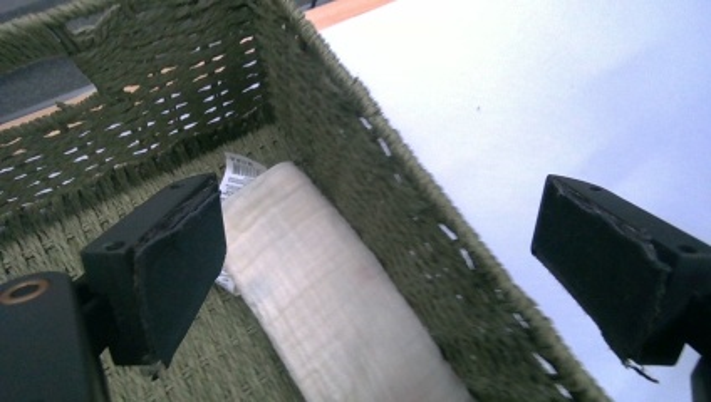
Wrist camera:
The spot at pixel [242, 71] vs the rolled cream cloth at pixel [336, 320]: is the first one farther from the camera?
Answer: Yep
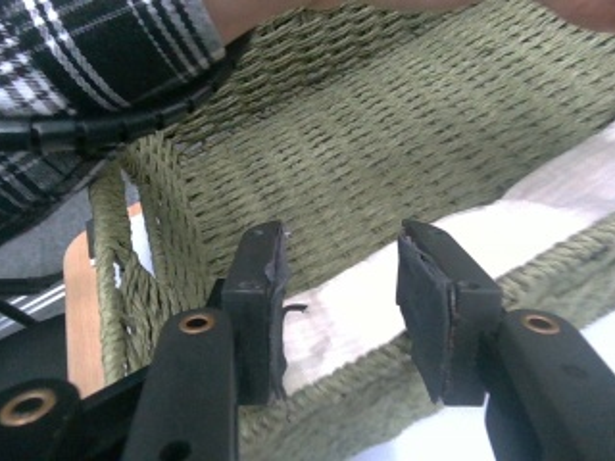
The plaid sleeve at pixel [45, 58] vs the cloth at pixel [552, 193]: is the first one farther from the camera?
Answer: Nope
